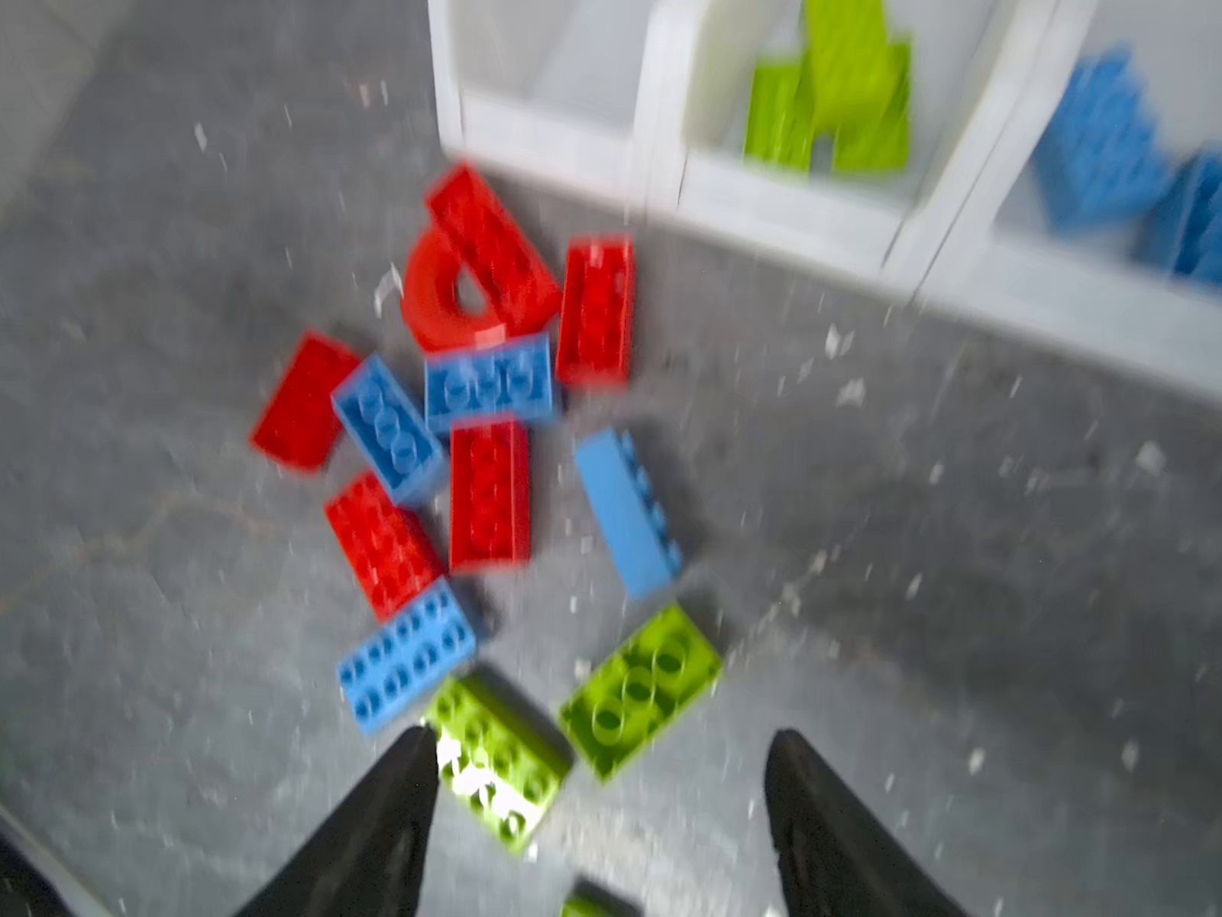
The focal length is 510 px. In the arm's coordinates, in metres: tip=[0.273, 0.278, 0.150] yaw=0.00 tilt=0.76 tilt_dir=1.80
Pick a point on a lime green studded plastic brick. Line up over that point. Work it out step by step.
Lime green studded plastic brick: at (659, 673)
Where the gripper would land: (661, 674)
Gap right in the image ≈ 0.000 m
Gap up in the image ≈ 0.000 m
Image right, in the arm's axes = (cos(yaw), sin(yaw)) = (cos(0.00), sin(0.00)) = (1.000, 0.000)
Image up, in the arm's axes = (-sin(yaw), cos(yaw)) = (0.000, 1.000)
Move = gap right × image right + gap up × image up = 0.000 × (1.000, 0.000) + 0.000 × (0.000, 1.000) = (0.000, 0.000) m
Target = tip + move = (0.273, 0.278) + (0.000, 0.000) = (0.273, 0.278) m
Distance to move = √(0.000² + 0.000²) = 0.000 m
Lined up already (within 0.02 m)? 0.000 < 0.02, so yes
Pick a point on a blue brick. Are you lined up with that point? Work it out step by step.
Blue brick: at (613, 475)
Where the gripper would land: (661, 674)
Gap right in the image ≈ -0.016 m
Gap up in the image ≈ 0.073 m
Image right, in the arm's axes = (cos(yaw), sin(yaw)) = (cos(0.00), sin(0.00)) = (1.000, 0.000)
Image up, in the arm's axes = (-sin(yaw), cos(yaw)) = (0.000, 1.000)
Move = gap right × image right + gap up × image up = -0.016 × (1.000, 0.000) + 0.073 × (0.000, 1.000) = (-0.016, 0.073) m
Target = tip + move = (0.273, 0.278) + (-0.016, 0.073) = (0.257, 0.351) m
Distance to move = √((-0.016)² + 0.073²) = 0.075 m
Lined up (within 0.02 m)? 0.075 ≥ 0.02, so no
